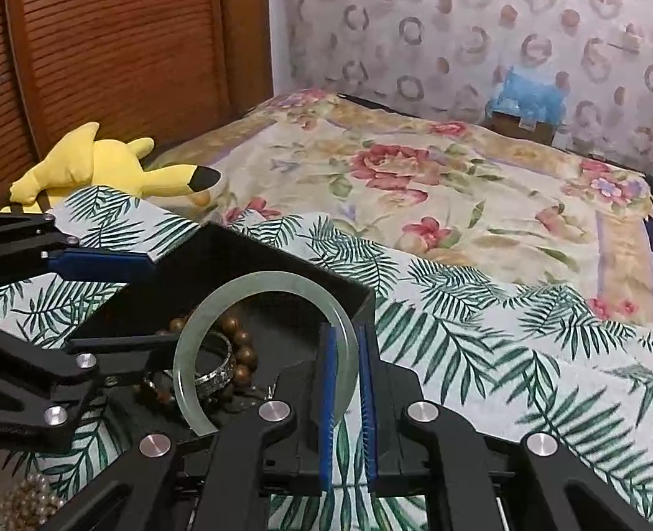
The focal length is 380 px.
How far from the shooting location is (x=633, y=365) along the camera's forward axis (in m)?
0.298

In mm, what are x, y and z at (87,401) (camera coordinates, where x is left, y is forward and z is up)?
(87, 114, -50)

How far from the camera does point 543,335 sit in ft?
1.342

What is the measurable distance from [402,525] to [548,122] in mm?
1811

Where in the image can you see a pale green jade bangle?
(261,313)

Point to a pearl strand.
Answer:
[13, 513]

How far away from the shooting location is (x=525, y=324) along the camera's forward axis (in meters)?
0.449

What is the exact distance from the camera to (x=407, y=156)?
3.479ft

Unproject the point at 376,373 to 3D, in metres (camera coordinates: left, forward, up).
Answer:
(-0.013, 0.096, -0.028)

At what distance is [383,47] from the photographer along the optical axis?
1.774m

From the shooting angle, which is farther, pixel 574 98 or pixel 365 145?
pixel 574 98

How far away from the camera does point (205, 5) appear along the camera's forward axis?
1009 millimetres

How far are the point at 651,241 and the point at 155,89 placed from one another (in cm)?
147.9

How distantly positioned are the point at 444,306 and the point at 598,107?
1.561 meters

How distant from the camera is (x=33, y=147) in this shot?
0.738m

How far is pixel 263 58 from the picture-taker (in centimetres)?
205.0

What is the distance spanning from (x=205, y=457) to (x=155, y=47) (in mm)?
1206

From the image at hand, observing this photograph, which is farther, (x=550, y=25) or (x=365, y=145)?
(x=550, y=25)
